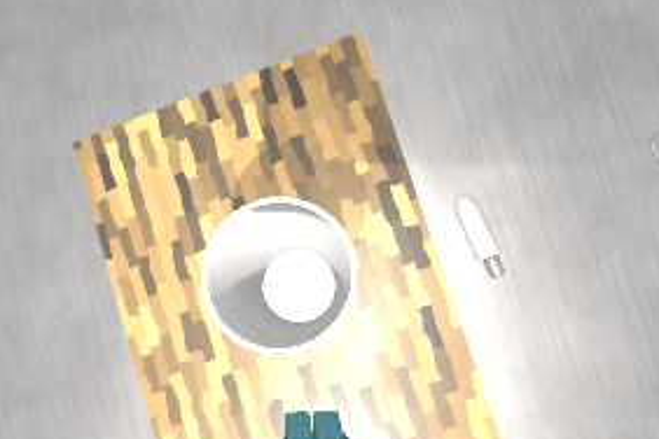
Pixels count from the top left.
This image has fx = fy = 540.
- Horizontally speaking, is the plug right of the tool tip?
- Yes
- What's the depth to the cup?
- 38.6 cm
- What is the up/down distance the TCP must travel in the tool frame to align with the plug?
- 0.4 cm up
- Say the move that gets the fingers lined up with the spot at pixel column 89, row 218.
- 14.6 cm to the left / 0.6 cm up
- How far past the fingertips, in the pointing direction, is the plug?
- 22.6 cm
- fingertips to the spot at pixel column 89, row 218, forward component along the gripper's pointing direction only?
- 29.4 cm
